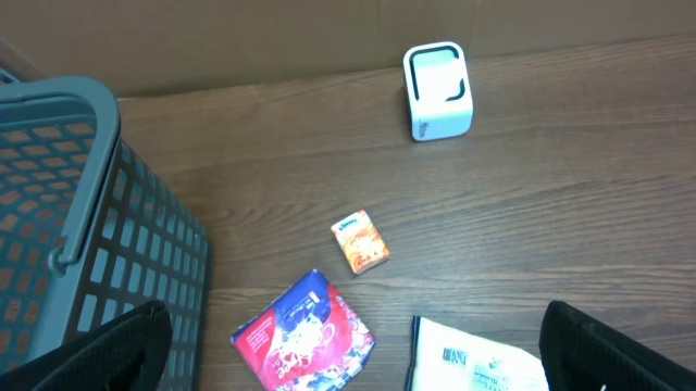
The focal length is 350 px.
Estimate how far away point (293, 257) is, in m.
0.508
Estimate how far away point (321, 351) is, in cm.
39.5
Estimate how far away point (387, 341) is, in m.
0.446
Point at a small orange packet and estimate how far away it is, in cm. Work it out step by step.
Position in the image: (356, 234)
Edges: (348, 216), (373, 266)
Size in pixels = sqrt((373 - 348)^2 + (266 - 216)^2) = 56 px
Actual size: about 7.7 cm
Distance = focal length * actual size / size in pixels = 350 * 7.7 / 56 = 48.1 cm
